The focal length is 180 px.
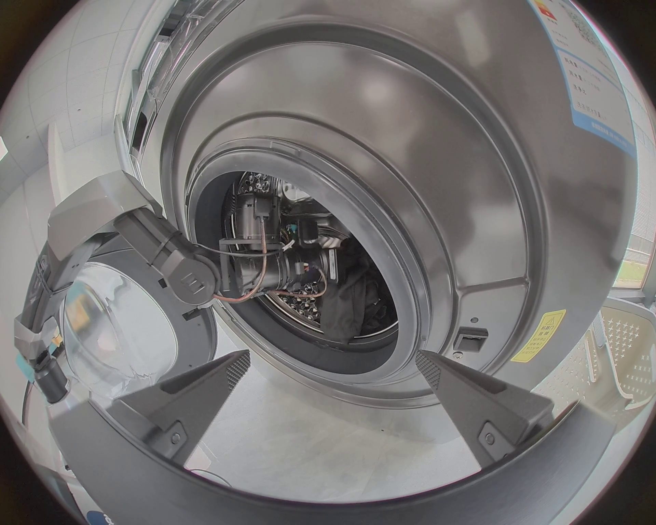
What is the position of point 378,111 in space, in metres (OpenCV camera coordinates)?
(0.021, -0.065, 0.061)

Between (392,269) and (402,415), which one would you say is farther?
(402,415)

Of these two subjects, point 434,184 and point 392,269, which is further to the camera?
point 392,269

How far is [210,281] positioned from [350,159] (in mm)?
183

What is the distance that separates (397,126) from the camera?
6.1 cm

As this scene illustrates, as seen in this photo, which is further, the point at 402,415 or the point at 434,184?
the point at 402,415

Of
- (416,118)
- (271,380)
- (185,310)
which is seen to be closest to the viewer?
(416,118)

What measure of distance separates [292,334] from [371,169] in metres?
0.31

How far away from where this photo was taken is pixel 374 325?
0.862 ft

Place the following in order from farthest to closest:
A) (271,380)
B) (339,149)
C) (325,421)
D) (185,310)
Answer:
(271,380) → (325,421) → (185,310) → (339,149)

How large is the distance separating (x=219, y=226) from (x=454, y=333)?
0.31m

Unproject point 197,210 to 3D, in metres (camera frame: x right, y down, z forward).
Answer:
(-0.155, -0.061, 0.176)

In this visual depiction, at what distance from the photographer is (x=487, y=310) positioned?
84 millimetres

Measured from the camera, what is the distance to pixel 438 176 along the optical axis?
0.07 meters

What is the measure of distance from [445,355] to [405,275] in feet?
0.28

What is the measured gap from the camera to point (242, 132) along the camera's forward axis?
0.10 m

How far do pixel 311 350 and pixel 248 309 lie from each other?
0.14 meters

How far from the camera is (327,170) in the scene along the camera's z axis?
0.09 meters

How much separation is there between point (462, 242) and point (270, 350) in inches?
13.20

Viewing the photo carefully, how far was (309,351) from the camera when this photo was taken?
0.29m

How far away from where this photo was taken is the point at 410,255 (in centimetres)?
9.3

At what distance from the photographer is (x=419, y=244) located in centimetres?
8.8

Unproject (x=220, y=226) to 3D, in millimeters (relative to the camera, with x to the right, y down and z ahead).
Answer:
(-165, -54, 244)
